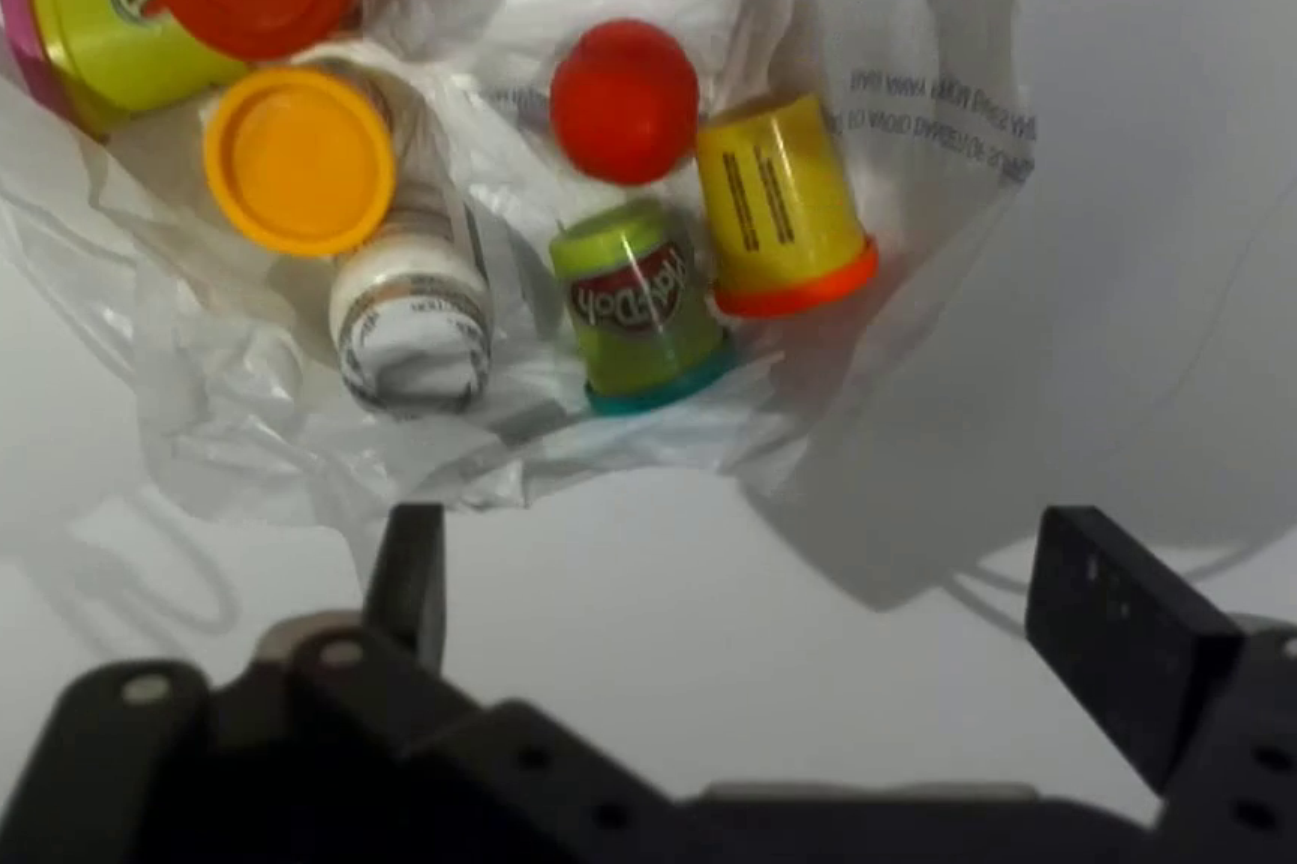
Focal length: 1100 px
<question>how wide would u say the yellow cup at (778, 198) is
Give it in m. Leave out the unit.</question>
<answer>0.042</answer>
<question>Which has the larger distance to the camera, the green-yellow can or the pink lid?</question>
<answer>green-yellow can</answer>
<question>What is the true 3D distance from the pink lid at (33, 42) to the yellow cup at (778, 198), in m? Leave out the unit.</question>
<answer>0.207</answer>
<question>How far is the orange cup at (299, 162) from me, looking through this camera, in m? Leave out the unit.</question>
<answer>0.299</answer>
<question>Please tell me the depth of the yellow cup at (778, 198) as seen from the camera. Give it in m. Leave out the unit.</question>
<answer>0.318</answer>
